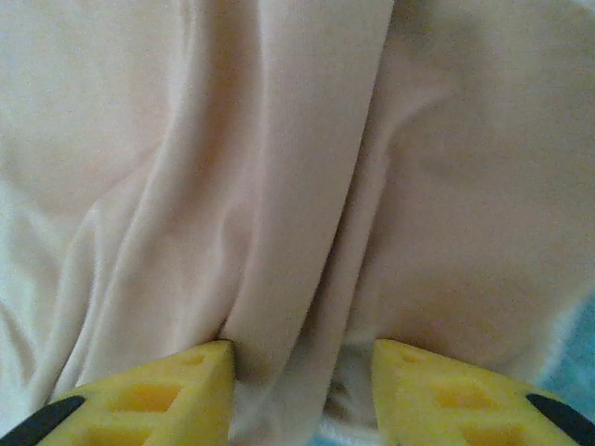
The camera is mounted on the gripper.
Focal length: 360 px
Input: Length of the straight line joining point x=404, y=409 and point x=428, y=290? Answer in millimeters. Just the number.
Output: 28
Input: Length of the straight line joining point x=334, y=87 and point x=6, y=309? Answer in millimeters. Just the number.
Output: 155
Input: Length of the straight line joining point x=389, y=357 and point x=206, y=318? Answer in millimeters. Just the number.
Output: 47
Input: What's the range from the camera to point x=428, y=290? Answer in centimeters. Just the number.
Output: 8.4
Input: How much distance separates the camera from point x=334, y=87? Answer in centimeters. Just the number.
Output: 7.9
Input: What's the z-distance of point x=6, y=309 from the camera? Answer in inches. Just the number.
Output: 5.7
